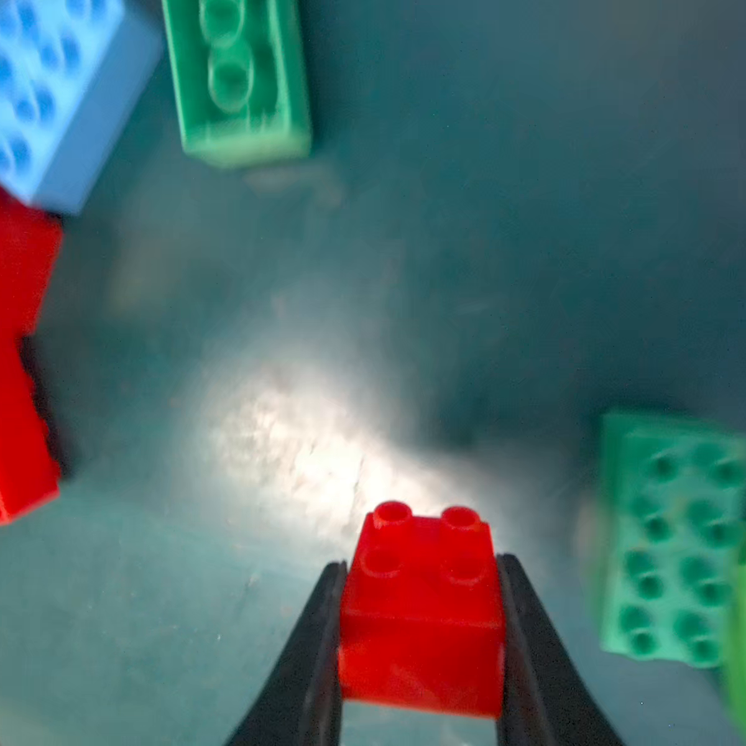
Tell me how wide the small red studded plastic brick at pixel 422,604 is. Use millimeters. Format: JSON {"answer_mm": 30}
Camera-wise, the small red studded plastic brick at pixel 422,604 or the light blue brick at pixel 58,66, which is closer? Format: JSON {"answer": "small red studded plastic brick"}
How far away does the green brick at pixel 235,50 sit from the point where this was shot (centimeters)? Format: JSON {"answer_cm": 11.6}
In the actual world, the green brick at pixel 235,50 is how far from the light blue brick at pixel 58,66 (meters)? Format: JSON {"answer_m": 0.055}
